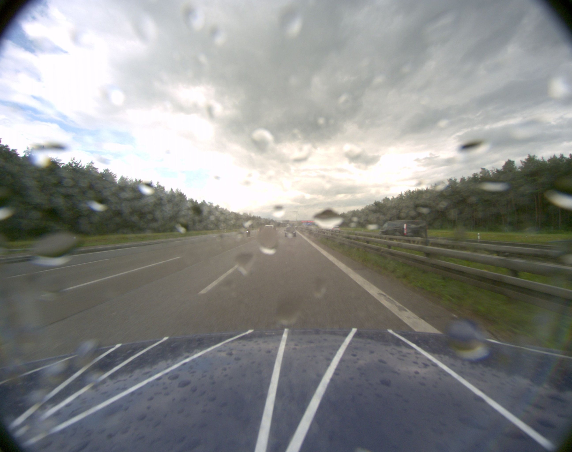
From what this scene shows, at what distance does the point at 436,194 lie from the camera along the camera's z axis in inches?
2438

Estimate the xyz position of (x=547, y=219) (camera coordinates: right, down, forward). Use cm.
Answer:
(5121, -177, 3947)

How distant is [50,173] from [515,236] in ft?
231

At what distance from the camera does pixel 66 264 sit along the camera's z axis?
33.2 ft

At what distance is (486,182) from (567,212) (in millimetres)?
19095

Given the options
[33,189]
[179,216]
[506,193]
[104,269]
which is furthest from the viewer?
[179,216]

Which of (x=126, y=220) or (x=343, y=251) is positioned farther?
(x=126, y=220)

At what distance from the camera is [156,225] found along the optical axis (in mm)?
47301

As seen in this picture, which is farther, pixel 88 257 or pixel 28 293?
pixel 88 257

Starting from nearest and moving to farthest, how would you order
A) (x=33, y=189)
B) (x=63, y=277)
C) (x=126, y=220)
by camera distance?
1. (x=63, y=277)
2. (x=33, y=189)
3. (x=126, y=220)

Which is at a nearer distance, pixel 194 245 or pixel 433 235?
pixel 433 235

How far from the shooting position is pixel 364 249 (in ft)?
28.0

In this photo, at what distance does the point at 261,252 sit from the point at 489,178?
197 feet

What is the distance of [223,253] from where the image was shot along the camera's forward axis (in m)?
12.8

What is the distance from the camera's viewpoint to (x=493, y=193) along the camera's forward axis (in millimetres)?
45340

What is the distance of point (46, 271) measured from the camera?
27.2ft

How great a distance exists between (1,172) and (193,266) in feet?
113

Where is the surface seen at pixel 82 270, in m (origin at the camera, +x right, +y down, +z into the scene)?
(-8.64, 1.78, 8.48)

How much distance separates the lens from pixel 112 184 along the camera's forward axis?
47609 mm

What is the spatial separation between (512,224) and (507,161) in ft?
46.4

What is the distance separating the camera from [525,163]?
39.3 metres

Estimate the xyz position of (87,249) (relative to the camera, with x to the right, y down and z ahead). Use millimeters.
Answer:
(-16945, 1840, 17065)

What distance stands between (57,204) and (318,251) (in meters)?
37.5
